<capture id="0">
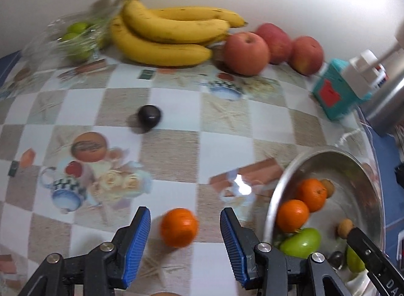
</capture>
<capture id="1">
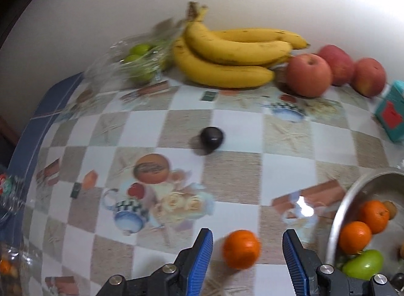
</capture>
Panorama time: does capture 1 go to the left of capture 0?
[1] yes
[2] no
1
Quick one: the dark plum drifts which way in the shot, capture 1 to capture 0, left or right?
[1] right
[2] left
2
